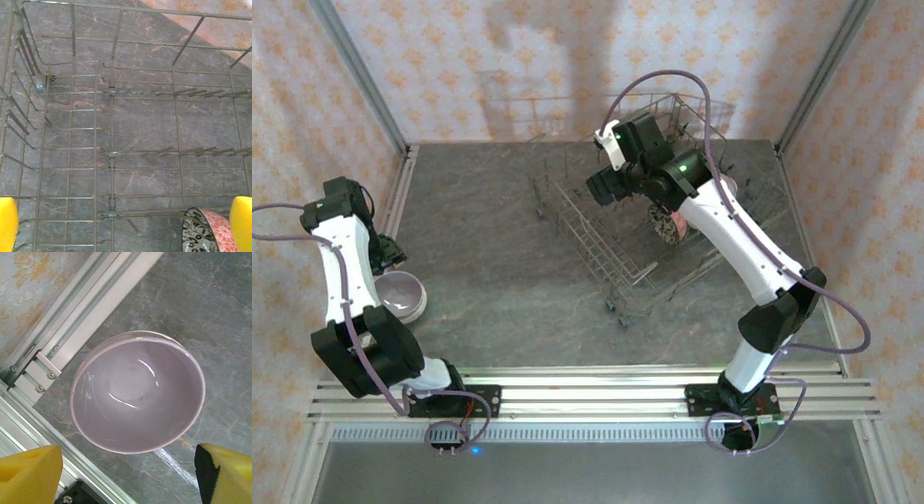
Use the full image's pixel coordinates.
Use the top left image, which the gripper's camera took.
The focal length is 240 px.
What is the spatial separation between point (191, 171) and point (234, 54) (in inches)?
10.49

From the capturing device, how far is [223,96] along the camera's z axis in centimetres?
46.9

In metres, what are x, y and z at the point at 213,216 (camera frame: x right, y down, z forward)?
(0.101, 0.103, 0.283)

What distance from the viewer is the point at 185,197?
0.398 m

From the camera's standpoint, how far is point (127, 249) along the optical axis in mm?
367

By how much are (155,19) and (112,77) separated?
0.559 feet

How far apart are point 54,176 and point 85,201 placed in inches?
2.42

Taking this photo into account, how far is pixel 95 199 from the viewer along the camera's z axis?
1.203ft

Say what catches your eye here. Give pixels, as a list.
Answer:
- grey wire dish rack (196,152)

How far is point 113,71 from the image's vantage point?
0.454m

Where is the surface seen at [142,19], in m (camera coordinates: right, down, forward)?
(0.035, -0.222, 0.500)

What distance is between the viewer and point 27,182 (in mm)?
373

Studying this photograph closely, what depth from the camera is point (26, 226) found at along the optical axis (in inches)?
14.00

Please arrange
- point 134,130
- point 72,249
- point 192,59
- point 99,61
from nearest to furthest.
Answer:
point 72,249, point 134,130, point 99,61, point 192,59

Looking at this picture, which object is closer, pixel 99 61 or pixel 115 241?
pixel 115 241

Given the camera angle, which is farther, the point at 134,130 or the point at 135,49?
the point at 135,49

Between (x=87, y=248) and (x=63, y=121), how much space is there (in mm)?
200

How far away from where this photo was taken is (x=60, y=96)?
0.423 m
